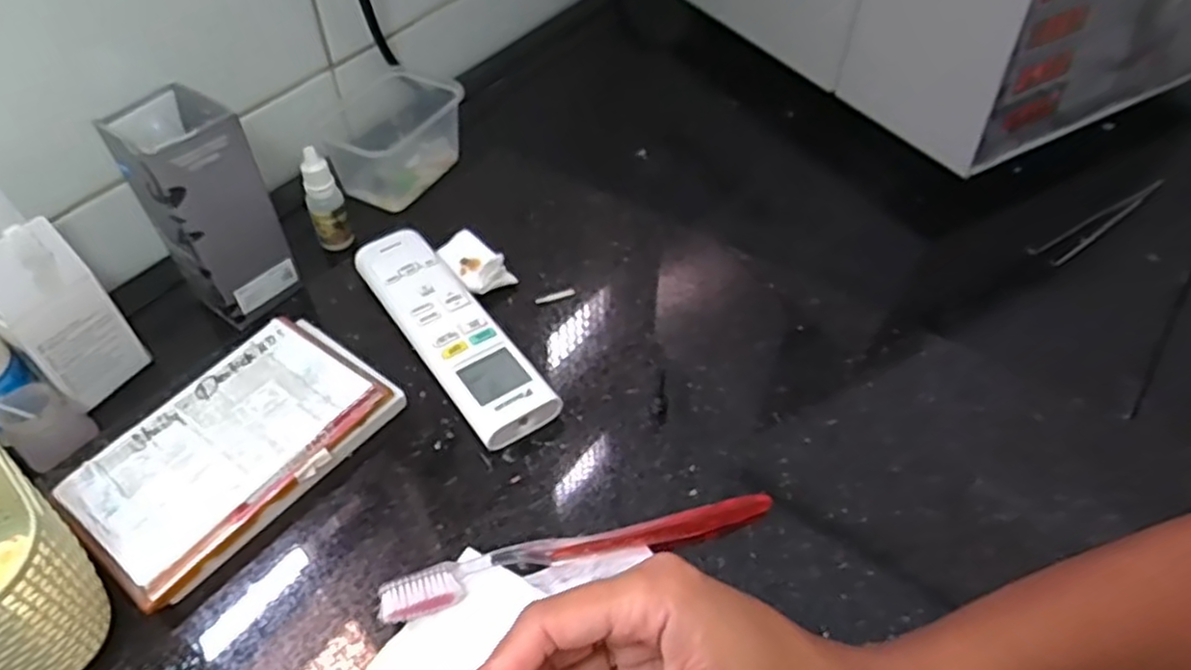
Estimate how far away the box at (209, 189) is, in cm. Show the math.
Edges: (150, 94), (269, 307)
Real size across the line of sight ≈ 14.9 cm
Size in pixels = sqrt((269 - 150)^2 + (307 - 94)^2) = 244 px
Focal length ≈ 740 px
Distance from the camera = focal length * real size / size in pixels = 740 * 14.9 / 244 = 45.2 cm
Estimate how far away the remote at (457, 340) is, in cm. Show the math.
Edges: (384, 235), (529, 435)
Real size across the line of sight ≈ 14.6 cm
Size in pixels = sqrt((529 - 384)^2 + (435 - 235)^2) = 247 px
Distance from the camera = focal length * real size / size in pixels = 740 * 14.6 / 247 = 43.7 cm
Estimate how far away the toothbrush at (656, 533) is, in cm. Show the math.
Edges: (378, 604), (770, 496)
Real size across the line of sight ≈ 19.2 cm
Size in pixels = sqrt((770 - 378)^2 + (604 - 496)^2) = 407 px
Distance from the camera = focal length * real size / size in pixels = 740 * 19.2 / 407 = 34.9 cm
